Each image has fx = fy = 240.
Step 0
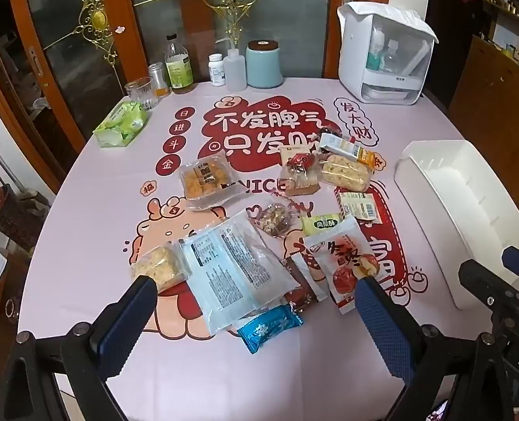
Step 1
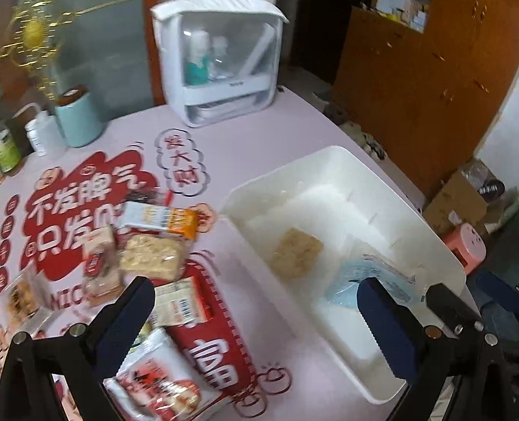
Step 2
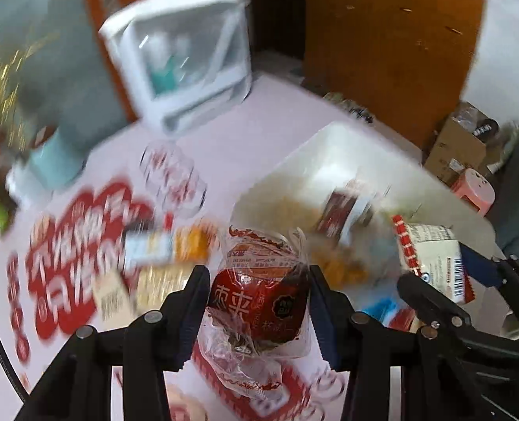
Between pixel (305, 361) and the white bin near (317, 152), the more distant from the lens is the white bin near (317, 152).
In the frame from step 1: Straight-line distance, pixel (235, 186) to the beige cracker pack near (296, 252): 17.1cm.
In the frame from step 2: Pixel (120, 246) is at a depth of 33.5cm.
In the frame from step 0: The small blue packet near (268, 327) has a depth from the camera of 26.6cm.
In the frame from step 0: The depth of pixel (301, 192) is 40.3cm.
